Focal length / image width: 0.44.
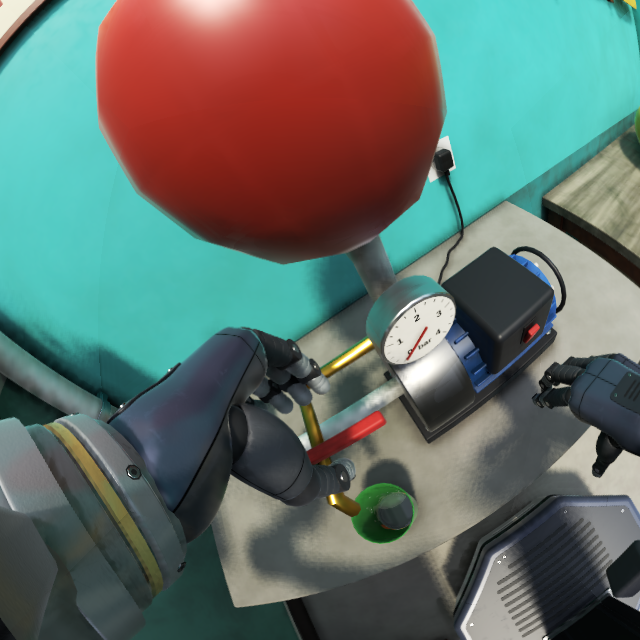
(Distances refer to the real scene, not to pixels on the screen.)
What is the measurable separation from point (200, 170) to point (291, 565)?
0.53 m

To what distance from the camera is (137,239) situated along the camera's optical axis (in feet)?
1.23

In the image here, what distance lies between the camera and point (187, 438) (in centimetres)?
6.8

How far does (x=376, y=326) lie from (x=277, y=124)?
0.493ft

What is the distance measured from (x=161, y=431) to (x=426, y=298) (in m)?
0.17

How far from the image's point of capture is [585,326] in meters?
0.34

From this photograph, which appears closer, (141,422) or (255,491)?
(141,422)

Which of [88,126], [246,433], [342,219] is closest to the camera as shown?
[246,433]

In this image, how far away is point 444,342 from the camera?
0.954ft

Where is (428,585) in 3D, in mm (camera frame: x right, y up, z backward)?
(321, -785, -527)

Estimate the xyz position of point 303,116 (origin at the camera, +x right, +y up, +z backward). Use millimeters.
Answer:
(-5, 64, -73)

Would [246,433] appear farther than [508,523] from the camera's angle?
No

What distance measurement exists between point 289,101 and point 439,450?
0.45 m

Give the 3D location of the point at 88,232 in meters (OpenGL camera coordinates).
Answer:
(-0.369, 0.140, -0.329)

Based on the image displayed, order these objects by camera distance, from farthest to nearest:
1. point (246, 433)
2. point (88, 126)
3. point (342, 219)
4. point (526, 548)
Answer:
point (526, 548) → point (88, 126) → point (342, 219) → point (246, 433)

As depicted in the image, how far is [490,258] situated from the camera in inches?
11.44

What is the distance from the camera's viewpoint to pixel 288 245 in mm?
133

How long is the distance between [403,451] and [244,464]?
381 mm

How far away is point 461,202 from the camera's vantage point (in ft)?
1.83

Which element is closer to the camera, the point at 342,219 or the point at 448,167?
the point at 342,219

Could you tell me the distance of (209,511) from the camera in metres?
0.07

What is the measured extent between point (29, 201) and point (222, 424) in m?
0.51

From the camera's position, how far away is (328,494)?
0.12m
